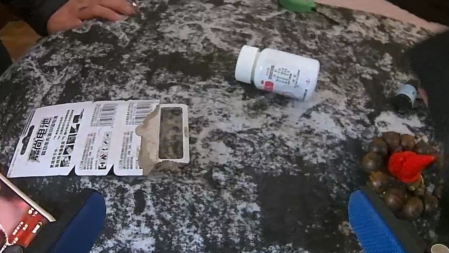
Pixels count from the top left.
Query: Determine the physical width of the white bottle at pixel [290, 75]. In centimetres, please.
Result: Best guess: 4.1 centimetres.
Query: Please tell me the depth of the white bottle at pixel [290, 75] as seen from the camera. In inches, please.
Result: About 10.1 inches.
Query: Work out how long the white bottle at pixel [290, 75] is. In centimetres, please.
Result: It measures roughly 8.0 centimetres.
